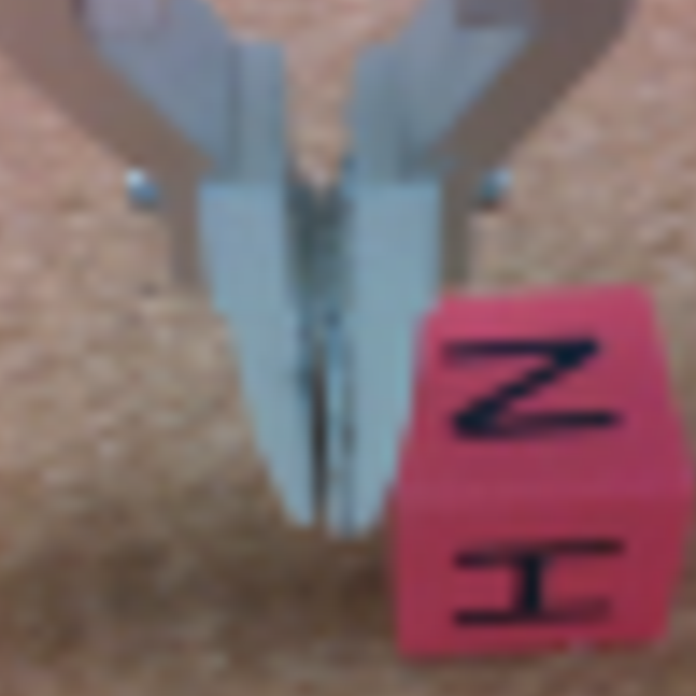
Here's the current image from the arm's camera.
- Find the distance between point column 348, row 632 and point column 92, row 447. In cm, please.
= 5.1
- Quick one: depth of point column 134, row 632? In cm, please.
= 20.4
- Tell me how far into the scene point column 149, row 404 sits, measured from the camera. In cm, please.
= 23.1
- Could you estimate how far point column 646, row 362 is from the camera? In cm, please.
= 17.9
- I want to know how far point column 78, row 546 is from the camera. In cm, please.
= 21.4
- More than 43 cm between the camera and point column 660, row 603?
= Nope.
